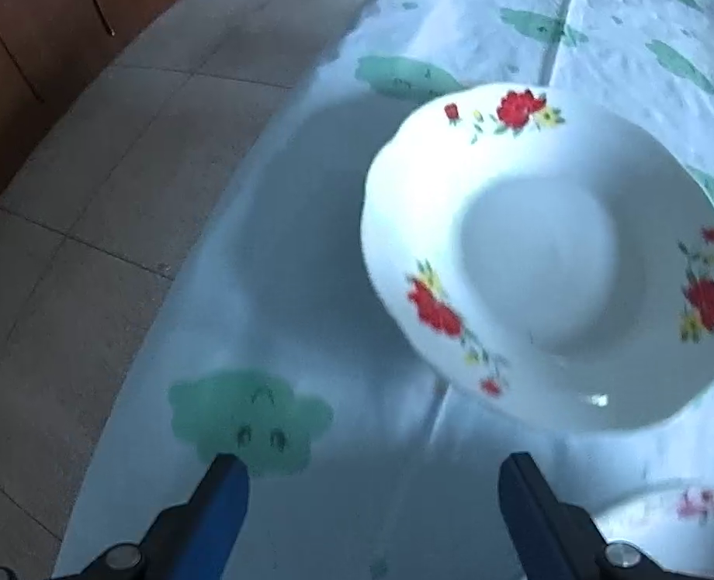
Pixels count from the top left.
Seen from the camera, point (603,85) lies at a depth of 10.4 inches.
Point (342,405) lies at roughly 7.1 inches from the camera.
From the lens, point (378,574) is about 6.0 inches away.
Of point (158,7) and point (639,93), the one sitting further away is point (158,7).
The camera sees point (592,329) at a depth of 7.4 inches.
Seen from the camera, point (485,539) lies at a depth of 6.1 inches.
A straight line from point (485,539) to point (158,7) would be 88.2 inches long.
